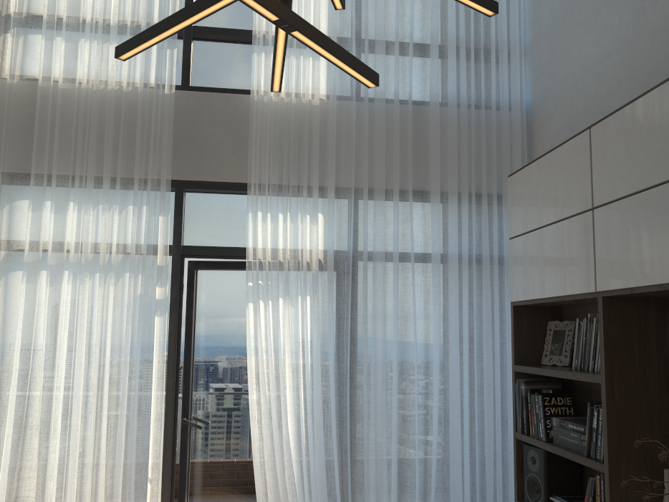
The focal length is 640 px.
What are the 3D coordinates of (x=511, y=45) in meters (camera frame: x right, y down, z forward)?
(1.26, -1.46, 4.49)

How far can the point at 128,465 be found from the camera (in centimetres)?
389

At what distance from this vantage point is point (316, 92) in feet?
13.7

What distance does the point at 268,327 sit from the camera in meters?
3.93

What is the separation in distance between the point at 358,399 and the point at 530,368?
3.65ft

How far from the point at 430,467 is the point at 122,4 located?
3610 mm

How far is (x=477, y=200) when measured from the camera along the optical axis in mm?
4415

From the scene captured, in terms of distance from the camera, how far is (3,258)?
12.8 ft

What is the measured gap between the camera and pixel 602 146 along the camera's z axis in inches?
114

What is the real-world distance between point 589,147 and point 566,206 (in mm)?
332

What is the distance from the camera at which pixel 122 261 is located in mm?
4029

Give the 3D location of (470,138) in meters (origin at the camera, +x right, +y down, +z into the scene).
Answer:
(0.94, -0.78, 4.39)

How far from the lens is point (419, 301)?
4268mm

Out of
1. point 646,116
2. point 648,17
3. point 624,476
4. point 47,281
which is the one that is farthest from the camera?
point 47,281

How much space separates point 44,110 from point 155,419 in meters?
2.03

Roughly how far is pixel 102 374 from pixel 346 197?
1886mm

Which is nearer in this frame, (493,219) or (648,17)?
(648,17)

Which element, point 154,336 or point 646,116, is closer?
point 646,116

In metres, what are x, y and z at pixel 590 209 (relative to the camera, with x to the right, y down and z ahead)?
(1.21, -0.20, 3.00)

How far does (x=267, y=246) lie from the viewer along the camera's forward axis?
4.03m

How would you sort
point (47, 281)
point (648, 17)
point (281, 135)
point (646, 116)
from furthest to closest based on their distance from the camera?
point (281, 135)
point (47, 281)
point (648, 17)
point (646, 116)

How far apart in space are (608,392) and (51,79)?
3672 mm
